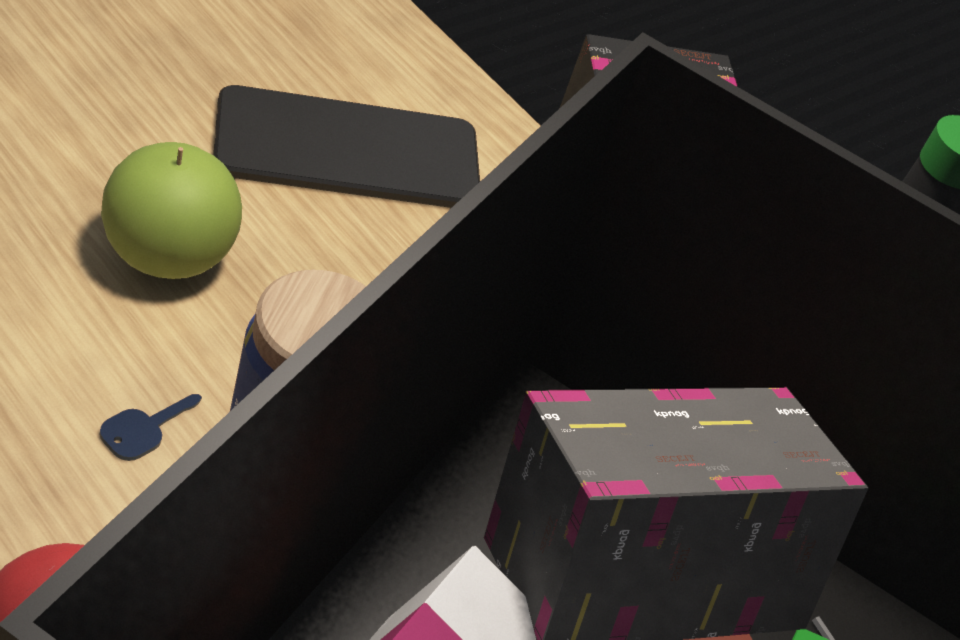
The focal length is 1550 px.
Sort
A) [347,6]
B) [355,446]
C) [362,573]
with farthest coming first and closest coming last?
[347,6] → [362,573] → [355,446]

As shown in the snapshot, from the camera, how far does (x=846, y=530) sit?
1.991ft

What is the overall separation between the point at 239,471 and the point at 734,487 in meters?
0.18

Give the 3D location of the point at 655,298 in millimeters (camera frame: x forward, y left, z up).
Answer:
(771, -87, 11)

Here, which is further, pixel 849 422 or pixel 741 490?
pixel 849 422

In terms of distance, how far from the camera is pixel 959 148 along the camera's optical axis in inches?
26.62

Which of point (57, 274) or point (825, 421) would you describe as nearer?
point (825, 421)

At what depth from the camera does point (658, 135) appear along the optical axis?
0.71m

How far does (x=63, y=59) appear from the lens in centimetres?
92.2

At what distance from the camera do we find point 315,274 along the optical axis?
666 mm

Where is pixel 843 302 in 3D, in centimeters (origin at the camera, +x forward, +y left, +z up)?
(71.2, -16.7, 0.8)

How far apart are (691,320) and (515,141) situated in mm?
249

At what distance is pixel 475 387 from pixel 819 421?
0.559 feet

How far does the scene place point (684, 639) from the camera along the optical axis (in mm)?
612

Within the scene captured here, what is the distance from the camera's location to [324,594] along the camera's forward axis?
2.346 ft

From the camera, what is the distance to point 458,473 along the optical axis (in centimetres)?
78.1

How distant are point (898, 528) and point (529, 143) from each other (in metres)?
0.29
